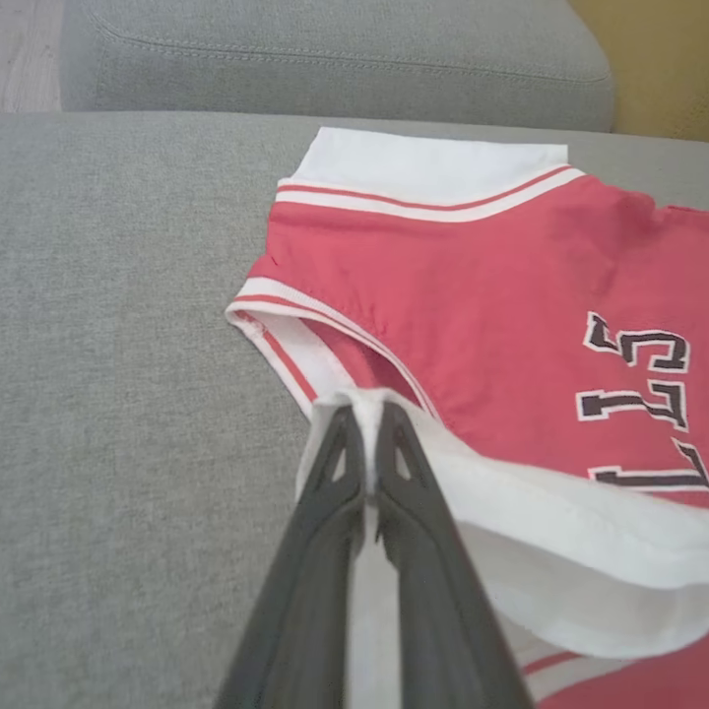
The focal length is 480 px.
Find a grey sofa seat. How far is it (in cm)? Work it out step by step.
Location: (493, 62)
Edges: (61, 45), (607, 66)
Span in pixels = √((607 − 61)² + (66 − 45)²) = 546 px
Actual span ≈ 54.0 cm
Distance = focal length × actual span ÷ span in pixels = 480 × 54.0 ÷ 546 = 47.5 cm
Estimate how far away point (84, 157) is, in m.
0.233
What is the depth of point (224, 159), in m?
0.251
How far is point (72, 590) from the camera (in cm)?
13.6
